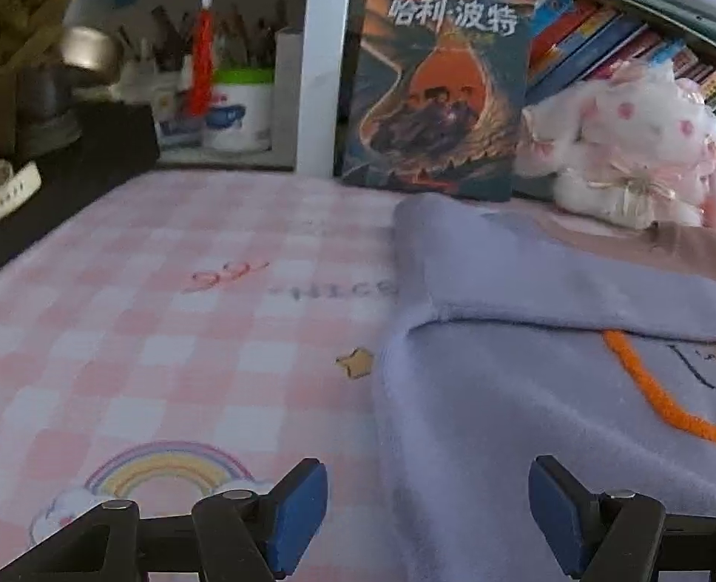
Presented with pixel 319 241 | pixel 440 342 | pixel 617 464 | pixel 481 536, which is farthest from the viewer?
pixel 319 241

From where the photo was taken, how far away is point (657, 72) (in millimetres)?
453

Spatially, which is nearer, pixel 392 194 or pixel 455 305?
pixel 455 305

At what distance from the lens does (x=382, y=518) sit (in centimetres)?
18.1

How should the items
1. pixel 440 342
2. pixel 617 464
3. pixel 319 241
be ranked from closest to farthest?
pixel 617 464 → pixel 440 342 → pixel 319 241

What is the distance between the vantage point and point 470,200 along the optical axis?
0.520 metres

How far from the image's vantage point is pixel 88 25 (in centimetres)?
72.0

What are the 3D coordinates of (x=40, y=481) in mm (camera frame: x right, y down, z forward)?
(-126, 70, 179)

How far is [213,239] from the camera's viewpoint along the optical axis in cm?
40.0

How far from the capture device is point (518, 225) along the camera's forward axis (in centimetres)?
42.4

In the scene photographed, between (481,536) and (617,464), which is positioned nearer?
(481,536)

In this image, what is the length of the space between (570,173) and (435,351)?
33.4 cm

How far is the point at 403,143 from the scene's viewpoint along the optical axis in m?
0.522

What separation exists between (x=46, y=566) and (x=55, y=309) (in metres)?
0.261

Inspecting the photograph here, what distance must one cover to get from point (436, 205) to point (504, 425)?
0.227m

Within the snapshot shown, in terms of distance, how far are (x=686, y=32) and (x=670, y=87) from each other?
0.151 m

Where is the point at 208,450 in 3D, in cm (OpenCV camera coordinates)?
(-6.0, 6.1, 20.6)

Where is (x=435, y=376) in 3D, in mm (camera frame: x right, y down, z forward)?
(35, 38, 246)

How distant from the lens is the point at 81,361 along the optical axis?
25.1 cm

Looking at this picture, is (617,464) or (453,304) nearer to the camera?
(617,464)

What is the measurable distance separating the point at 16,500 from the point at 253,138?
0.520 metres

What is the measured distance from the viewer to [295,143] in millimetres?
619

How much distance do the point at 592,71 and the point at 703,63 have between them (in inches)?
6.78
